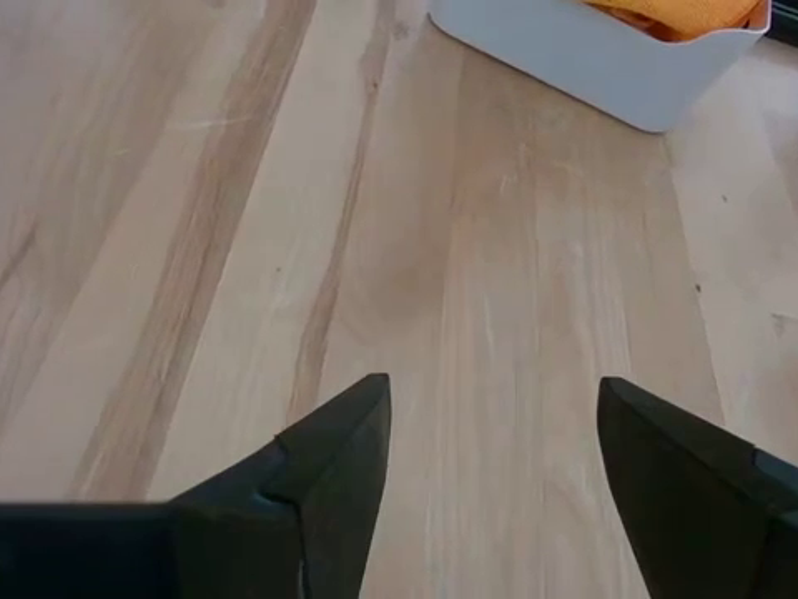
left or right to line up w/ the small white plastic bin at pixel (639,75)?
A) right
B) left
A
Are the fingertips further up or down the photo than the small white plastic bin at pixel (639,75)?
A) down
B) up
A
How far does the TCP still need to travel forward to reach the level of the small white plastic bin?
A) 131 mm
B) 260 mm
B
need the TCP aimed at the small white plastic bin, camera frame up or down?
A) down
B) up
B
